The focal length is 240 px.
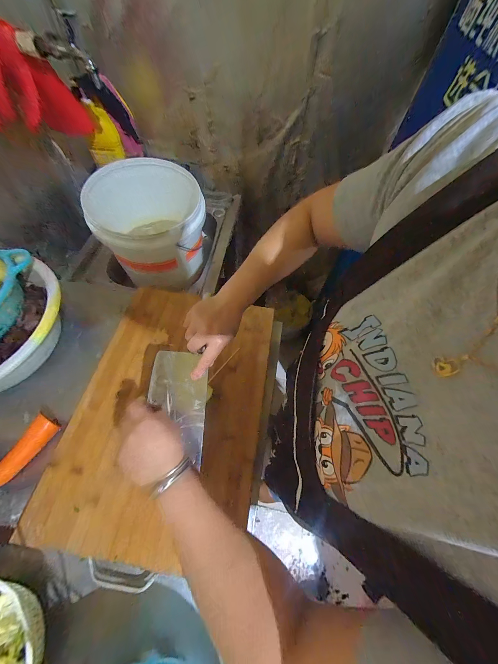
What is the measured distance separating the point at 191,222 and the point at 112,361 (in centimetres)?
39.7

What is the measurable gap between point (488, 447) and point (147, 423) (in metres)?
0.32

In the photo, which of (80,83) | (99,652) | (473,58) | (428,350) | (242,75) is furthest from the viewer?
(242,75)

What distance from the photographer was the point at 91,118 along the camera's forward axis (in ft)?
2.52

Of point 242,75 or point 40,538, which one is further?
point 242,75

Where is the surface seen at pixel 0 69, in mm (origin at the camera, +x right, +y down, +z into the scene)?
(-619, -655, 595)

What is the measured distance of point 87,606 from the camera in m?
0.39

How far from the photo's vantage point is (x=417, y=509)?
0.14 metres

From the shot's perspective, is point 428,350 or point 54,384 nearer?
point 428,350

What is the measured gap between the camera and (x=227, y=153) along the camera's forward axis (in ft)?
3.27

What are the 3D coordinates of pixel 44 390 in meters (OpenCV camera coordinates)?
(-0.451, 0.130, 0.527)

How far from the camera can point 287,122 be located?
2.803ft

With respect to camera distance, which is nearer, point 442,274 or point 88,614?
point 442,274

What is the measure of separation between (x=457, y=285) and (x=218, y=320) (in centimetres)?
29.0

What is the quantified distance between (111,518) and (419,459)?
468 millimetres

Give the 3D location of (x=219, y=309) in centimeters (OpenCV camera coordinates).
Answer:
(-4.7, -3.7, 38.5)

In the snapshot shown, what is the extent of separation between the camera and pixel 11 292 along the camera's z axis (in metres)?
0.50

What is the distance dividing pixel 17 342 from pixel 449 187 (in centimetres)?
71.8

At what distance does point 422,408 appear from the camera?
161mm

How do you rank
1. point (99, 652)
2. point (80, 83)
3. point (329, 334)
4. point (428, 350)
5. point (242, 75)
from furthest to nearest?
point (242, 75) → point (80, 83) → point (99, 652) → point (329, 334) → point (428, 350)

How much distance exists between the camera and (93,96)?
0.74 meters

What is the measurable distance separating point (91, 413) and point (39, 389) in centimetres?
16.7

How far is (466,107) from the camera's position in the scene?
18.4 cm
